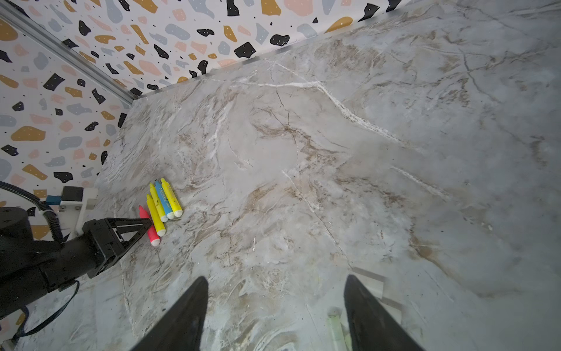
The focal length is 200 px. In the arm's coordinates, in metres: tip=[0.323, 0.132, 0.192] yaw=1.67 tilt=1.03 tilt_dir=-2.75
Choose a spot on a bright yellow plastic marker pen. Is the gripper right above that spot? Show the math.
Bright yellow plastic marker pen: pixel (170, 195)
Spot straight below the gripper: (339, 286)
Error right in the image: about -0.318 m
Error up in the image: about 0.159 m
Image right, in the arm's axes = (cos(yaw), sin(yaw)) = (cos(1.67), sin(1.67)) = (-0.099, 0.995)
Image up, in the arm's axes = (-sin(yaw), cos(yaw)) = (-0.995, -0.099)
Move = error right * image right + error up * image up = -0.318 * (-0.099, 0.995) + 0.159 * (-0.995, -0.099) = (-0.127, -0.332) m
Target = tip + move = (0.323, 0.132) + (-0.127, -0.332) = (0.196, -0.200) m
Distance to move = sqrt((-0.127)^2 + (-0.332)^2) = 0.355 m
Lined up (within 0.02 m)? 0.355 >= 0.02, so no
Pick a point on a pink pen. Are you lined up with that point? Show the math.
Pink pen: pixel (155, 239)
Spot straight below the gripper: (339, 286)
Error right in the image: about -0.342 m
Error up in the image: about 0.079 m
Image right, in the arm's axes = (cos(yaw), sin(yaw)) = (cos(1.67), sin(1.67)) = (-0.099, 0.995)
Image up, in the arm's axes = (-sin(yaw), cos(yaw)) = (-0.995, -0.099)
Move = error right * image right + error up * image up = -0.342 * (-0.099, 0.995) + 0.079 * (-0.995, -0.099) = (-0.045, -0.348) m
Target = tip + move = (0.323, 0.132) + (-0.045, -0.348) = (0.278, -0.216) m
Distance to move = sqrt((-0.045)^2 + (-0.348)^2) = 0.351 m
Lined up (within 0.02 m)? 0.351 >= 0.02, so no
